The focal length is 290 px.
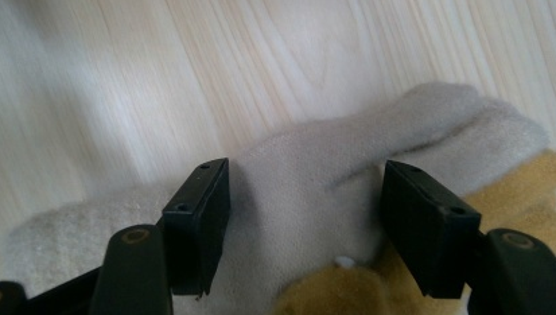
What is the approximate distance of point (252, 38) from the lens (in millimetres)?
124

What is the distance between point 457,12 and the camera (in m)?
0.135

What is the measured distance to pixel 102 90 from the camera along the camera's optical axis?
0.116 meters

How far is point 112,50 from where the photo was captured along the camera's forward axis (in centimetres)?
11.7

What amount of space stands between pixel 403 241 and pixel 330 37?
9.0 cm

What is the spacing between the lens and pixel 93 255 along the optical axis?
94mm

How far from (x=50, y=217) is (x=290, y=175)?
9.6 cm

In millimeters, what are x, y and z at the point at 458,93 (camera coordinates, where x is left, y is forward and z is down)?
(-67, 109, -24)

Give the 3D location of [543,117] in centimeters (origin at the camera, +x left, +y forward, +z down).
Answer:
(-12.8, 14.1, -1.9)

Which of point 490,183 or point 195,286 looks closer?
point 195,286

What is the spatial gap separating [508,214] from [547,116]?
2.80 inches

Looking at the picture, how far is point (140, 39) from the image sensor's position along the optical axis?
0.388ft

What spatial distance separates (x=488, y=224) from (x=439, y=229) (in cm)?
5.3

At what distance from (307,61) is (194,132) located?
5.7 centimetres

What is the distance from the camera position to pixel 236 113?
0.404ft

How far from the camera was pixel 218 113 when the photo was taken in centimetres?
12.2

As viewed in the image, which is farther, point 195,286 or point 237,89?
point 237,89

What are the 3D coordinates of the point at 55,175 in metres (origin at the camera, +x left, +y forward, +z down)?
(0.088, 0.114, 0.007)

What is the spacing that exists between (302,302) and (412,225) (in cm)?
4.3

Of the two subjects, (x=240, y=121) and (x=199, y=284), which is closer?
(x=199, y=284)

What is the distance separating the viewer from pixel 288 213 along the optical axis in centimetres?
9.8
